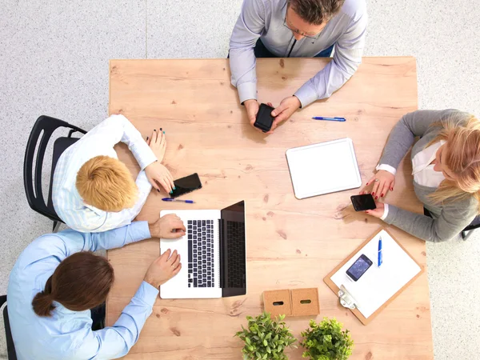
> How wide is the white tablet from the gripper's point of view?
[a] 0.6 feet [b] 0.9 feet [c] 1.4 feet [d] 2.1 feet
[b] 0.9 feet
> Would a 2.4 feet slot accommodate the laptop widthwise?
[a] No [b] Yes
[b] Yes
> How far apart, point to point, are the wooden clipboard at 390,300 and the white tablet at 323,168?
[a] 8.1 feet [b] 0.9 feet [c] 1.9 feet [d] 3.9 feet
[c] 1.9 feet
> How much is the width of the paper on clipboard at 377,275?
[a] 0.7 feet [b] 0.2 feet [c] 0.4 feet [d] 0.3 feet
[a] 0.7 feet
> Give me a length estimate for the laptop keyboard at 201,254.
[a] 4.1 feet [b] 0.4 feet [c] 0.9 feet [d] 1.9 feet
[c] 0.9 feet
